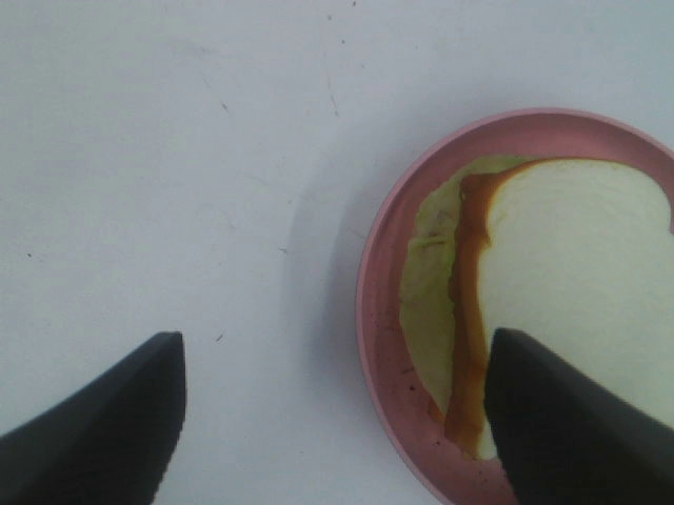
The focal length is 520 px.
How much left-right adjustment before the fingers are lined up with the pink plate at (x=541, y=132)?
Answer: 10.9 centimeters to the right
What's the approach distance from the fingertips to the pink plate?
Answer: approx. 17.0 centimeters
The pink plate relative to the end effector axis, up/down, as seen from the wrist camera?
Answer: 2.3 centimeters up
